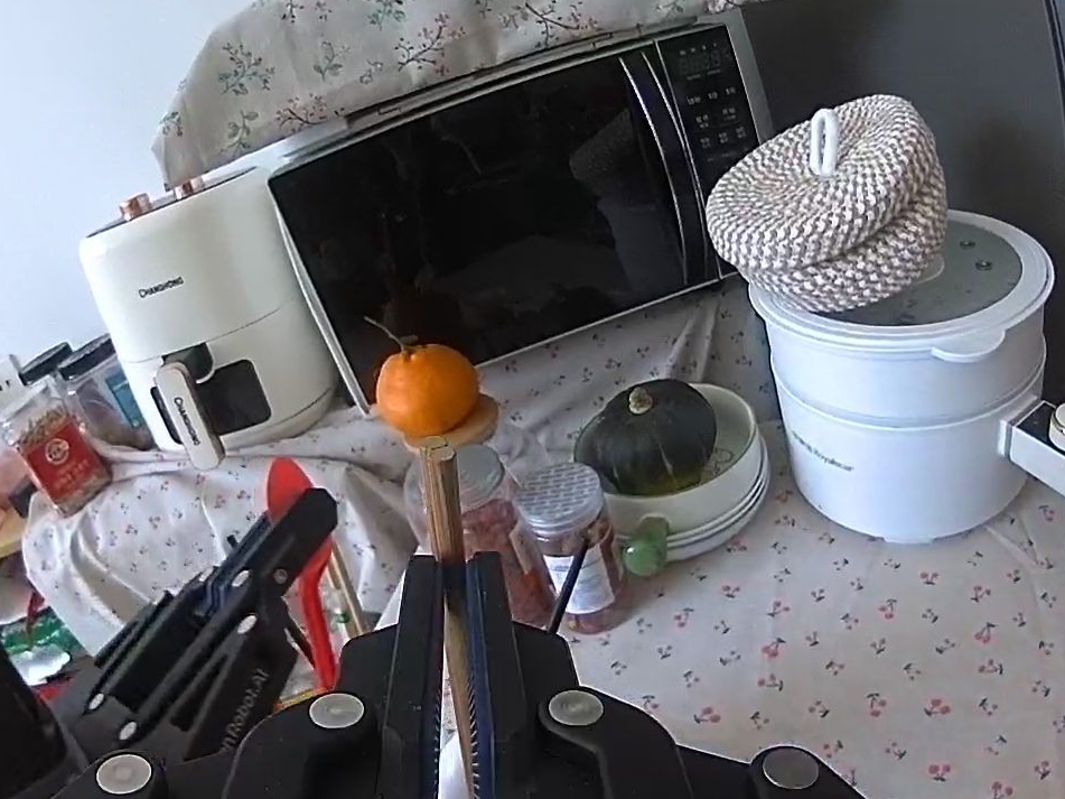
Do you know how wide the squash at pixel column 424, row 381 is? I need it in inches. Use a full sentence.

The real width of the squash at pixel column 424, row 381 is roughly 3.2 in.

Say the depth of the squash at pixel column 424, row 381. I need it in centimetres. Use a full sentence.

From the viewpoint of this photo, the squash at pixel column 424, row 381 is 53.0 cm away.

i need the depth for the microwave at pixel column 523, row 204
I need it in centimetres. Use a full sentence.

The range from the camera to the microwave at pixel column 523, row 204 is 59.8 cm.

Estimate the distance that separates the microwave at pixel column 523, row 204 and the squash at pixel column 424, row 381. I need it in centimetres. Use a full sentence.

Between the microwave at pixel column 523, row 204 and the squash at pixel column 424, row 381, the distance is 19.3 cm.

